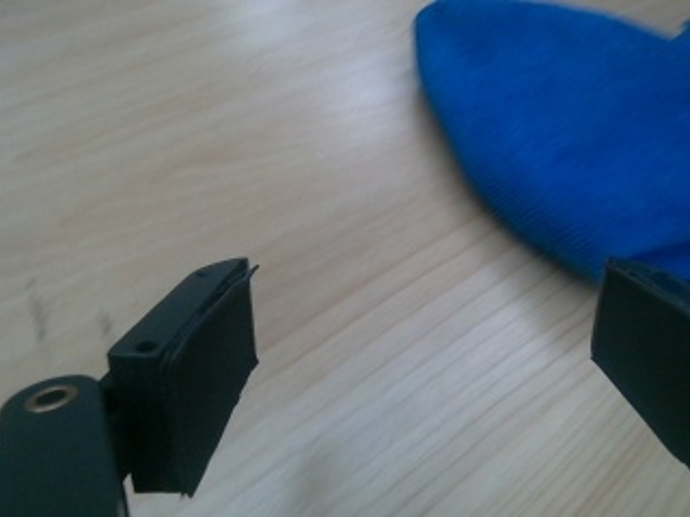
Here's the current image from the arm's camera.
farther item, the point at x=415, y=477 vs the point at x=669, y=132: the point at x=669, y=132
farther item, the point at x=466, y=317 vs the point at x=440, y=466: the point at x=466, y=317
the point at x=440, y=466 ↔ the cloth near x=647, y=138 distance: 15 centimeters
Euclidean distance the point at x=415, y=477 to the point at x=458, y=313: 6 centimeters
